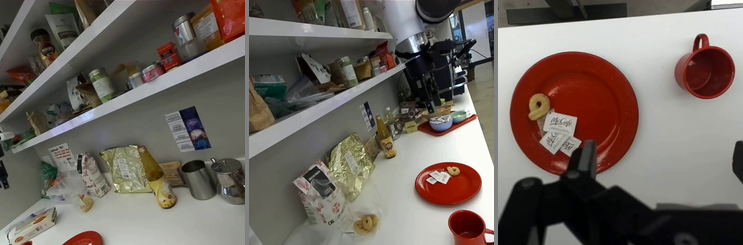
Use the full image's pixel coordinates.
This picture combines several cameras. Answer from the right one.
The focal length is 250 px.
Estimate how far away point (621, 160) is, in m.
0.544
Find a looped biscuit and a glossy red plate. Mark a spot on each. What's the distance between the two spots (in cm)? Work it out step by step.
Looped biscuit: at (536, 113), depth ≈ 50.0 cm
Glossy red plate: at (603, 102), depth ≈ 51.9 cm
Gap across the image ≈ 13.4 cm
Depth gap = 51.9 - 50.0 = 1.9 cm
Straight-line distance = sqrt(gap across the image^2 + depth gap^2) = sqrt(13.4^2 + 1.9^2) = 13.5 cm
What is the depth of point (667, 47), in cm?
50.3
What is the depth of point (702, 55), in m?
0.492
